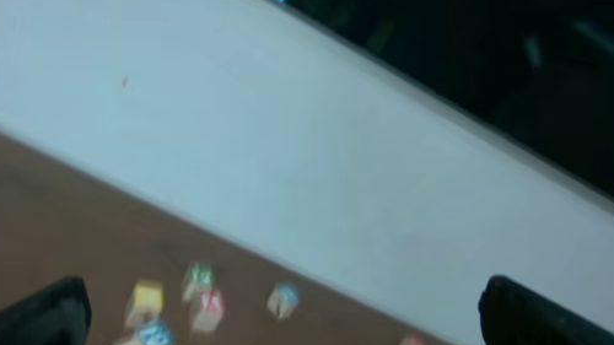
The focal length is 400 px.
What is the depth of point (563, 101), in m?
0.66
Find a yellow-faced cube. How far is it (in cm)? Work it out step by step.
Location: (146, 301)
Opposite edges: (128, 303), (162, 303)
Size in pixels = 162 - 128 = 34 px
Real size ≈ 3.6 cm
Distance from the camera = focal length × real size / size in pixels = 400 × 3.6 / 34 = 42.4 cm
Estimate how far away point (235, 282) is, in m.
0.59
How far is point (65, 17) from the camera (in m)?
0.58
